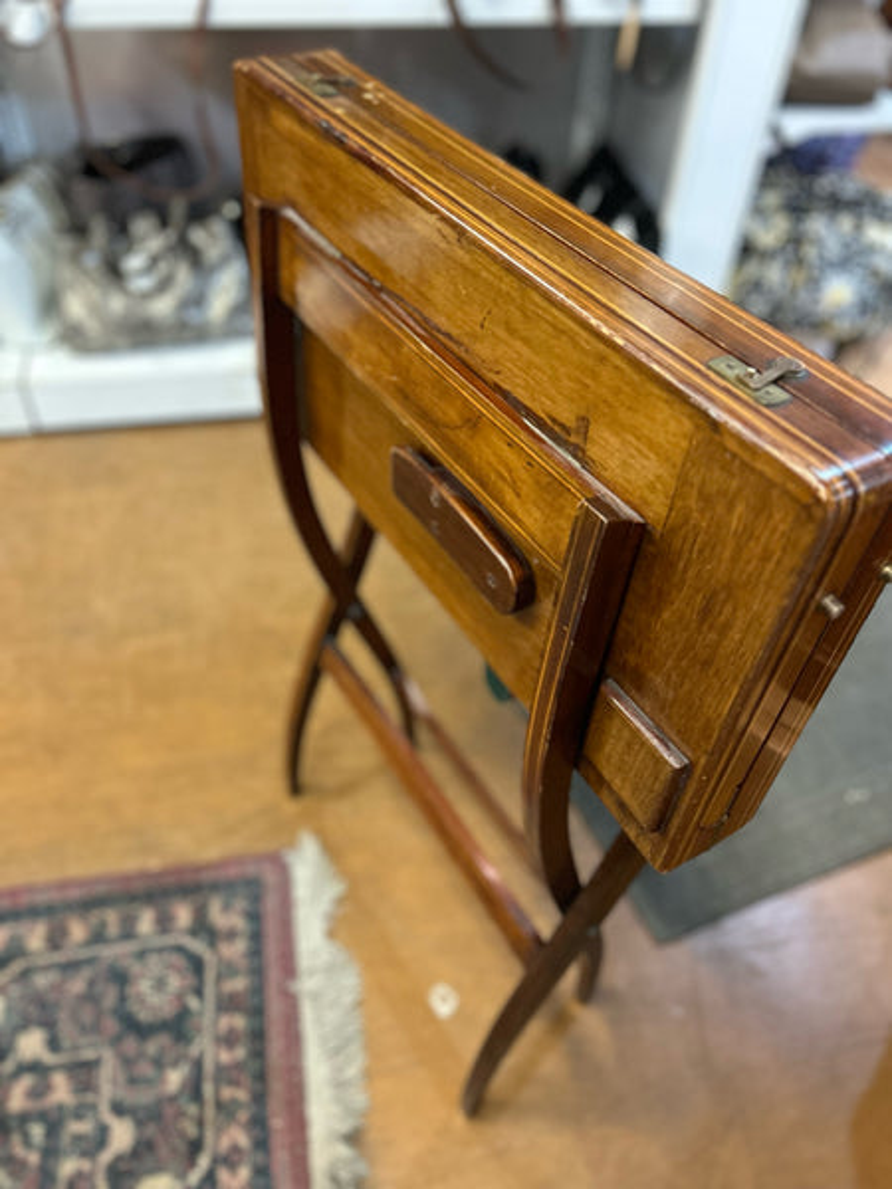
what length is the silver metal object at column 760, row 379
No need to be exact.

6 cm

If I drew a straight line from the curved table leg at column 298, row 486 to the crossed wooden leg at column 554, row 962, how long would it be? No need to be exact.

48 cm

